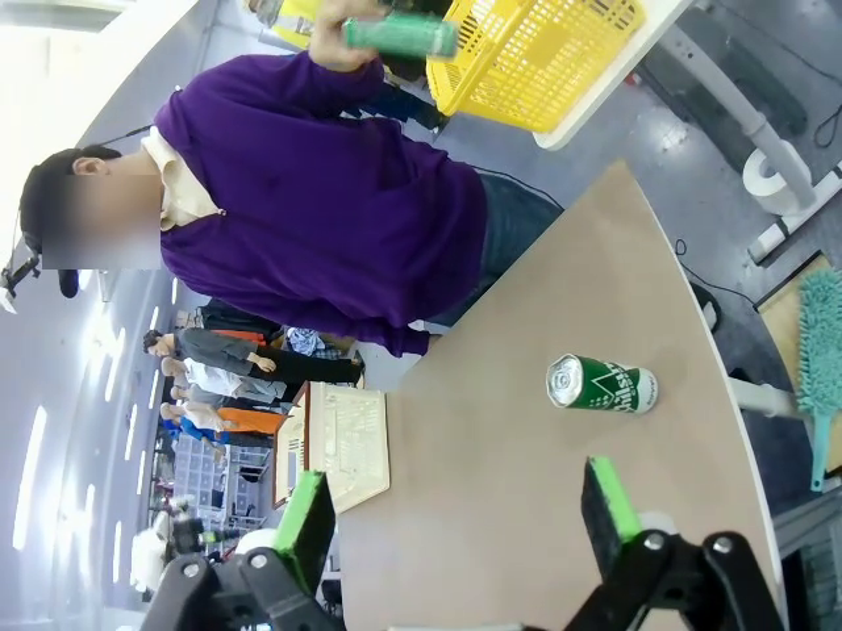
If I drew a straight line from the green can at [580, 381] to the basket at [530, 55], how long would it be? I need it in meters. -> 0.46
